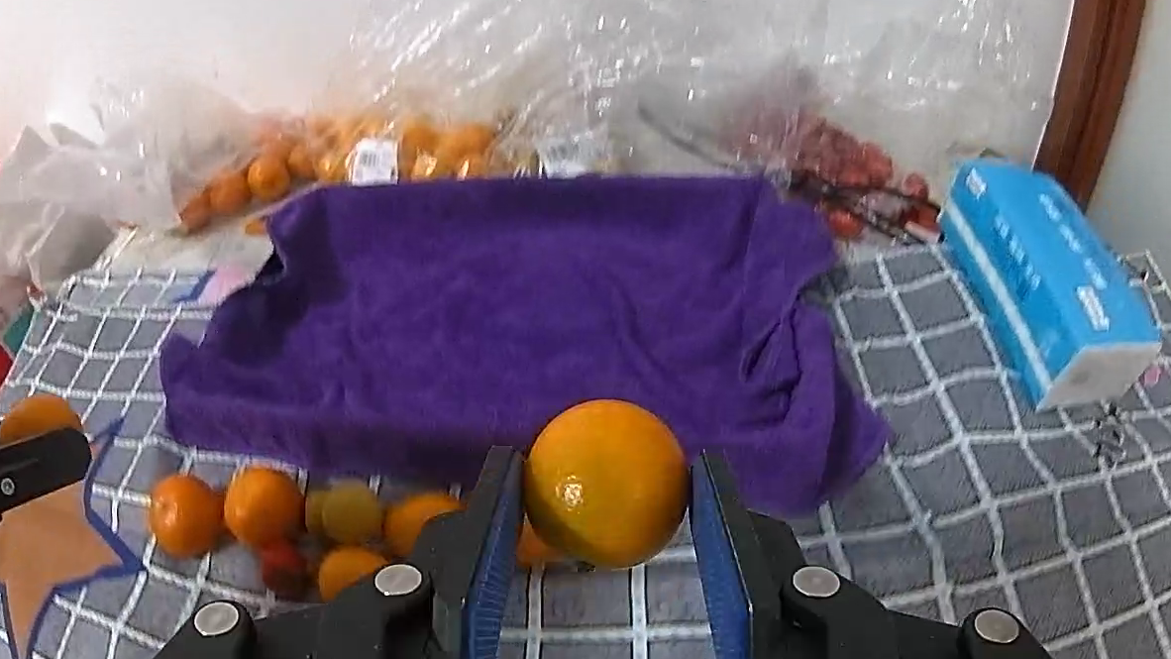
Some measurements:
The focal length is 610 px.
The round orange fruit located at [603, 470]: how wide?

3.1 cm

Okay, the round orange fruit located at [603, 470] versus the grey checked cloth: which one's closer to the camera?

the round orange fruit

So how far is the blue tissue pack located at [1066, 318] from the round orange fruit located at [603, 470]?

27.3 cm

